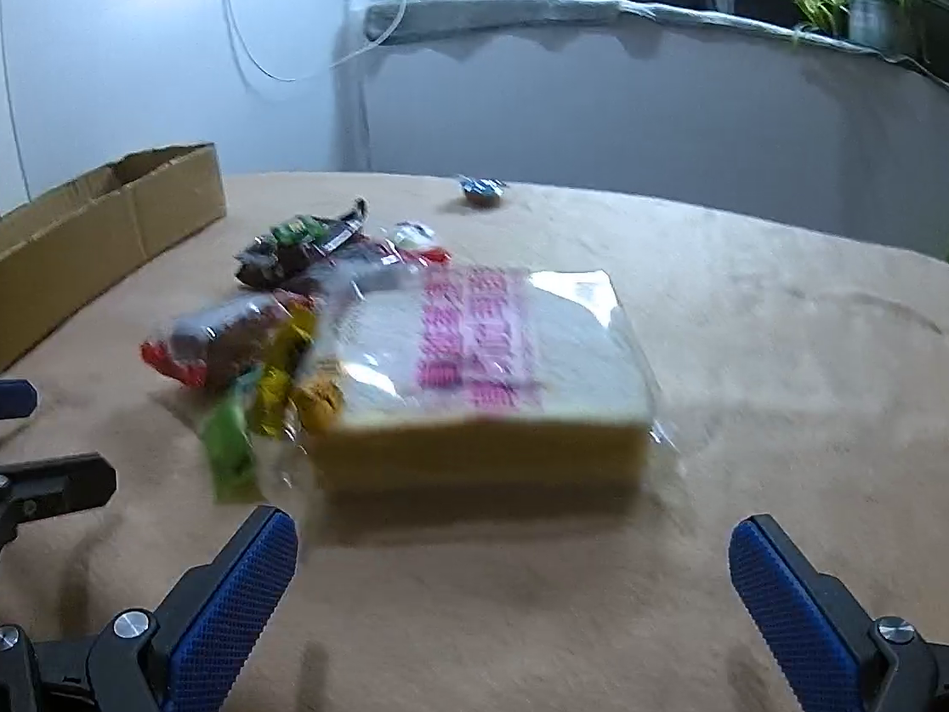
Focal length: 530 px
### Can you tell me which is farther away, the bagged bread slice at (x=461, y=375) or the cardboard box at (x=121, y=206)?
the cardboard box

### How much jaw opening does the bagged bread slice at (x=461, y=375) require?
11.0 centimetres

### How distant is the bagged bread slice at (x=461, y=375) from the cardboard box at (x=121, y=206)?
30.4 centimetres

